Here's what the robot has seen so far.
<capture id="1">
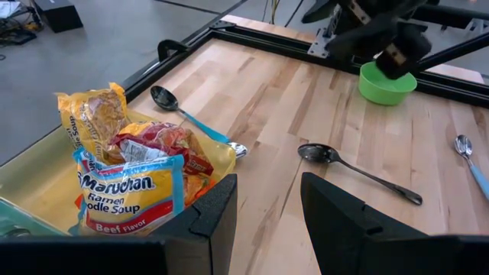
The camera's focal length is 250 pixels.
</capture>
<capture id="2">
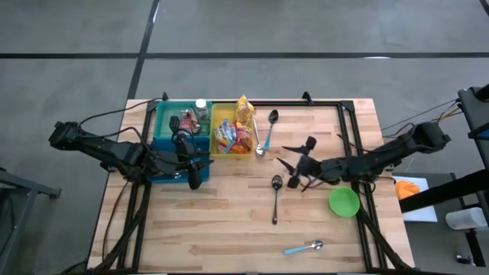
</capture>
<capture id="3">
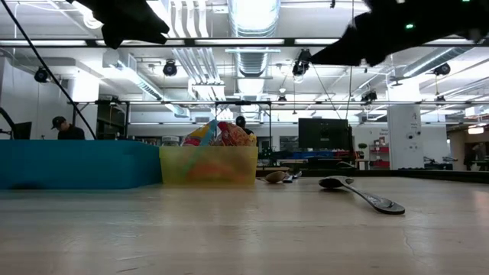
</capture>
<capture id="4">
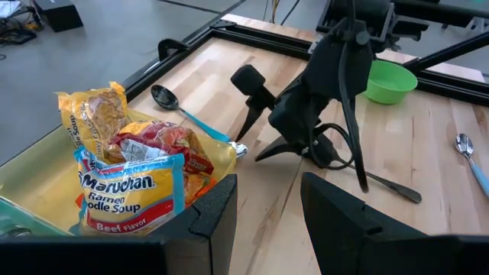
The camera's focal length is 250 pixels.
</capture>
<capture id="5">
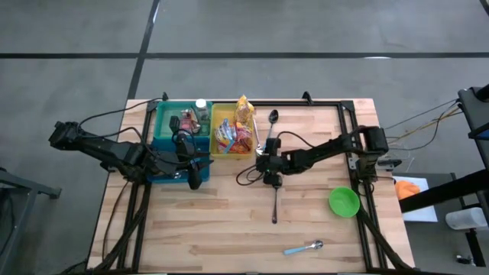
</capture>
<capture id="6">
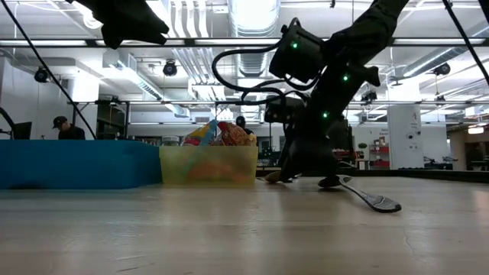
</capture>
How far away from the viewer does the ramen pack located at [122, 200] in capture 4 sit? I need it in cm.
24.3
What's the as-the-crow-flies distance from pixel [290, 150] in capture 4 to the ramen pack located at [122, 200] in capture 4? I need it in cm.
22.9
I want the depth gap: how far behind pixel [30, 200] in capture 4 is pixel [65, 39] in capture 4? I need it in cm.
221.1
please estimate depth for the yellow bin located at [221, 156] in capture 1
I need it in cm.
35.7
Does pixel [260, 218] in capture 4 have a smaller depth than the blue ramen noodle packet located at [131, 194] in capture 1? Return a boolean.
false
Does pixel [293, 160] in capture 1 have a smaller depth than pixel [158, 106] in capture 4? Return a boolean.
true
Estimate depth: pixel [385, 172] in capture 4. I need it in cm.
41.1
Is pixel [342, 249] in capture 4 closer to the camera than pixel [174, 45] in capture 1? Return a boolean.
true
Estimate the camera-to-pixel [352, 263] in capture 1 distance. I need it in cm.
6.4
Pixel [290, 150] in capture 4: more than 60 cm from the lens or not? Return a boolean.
false
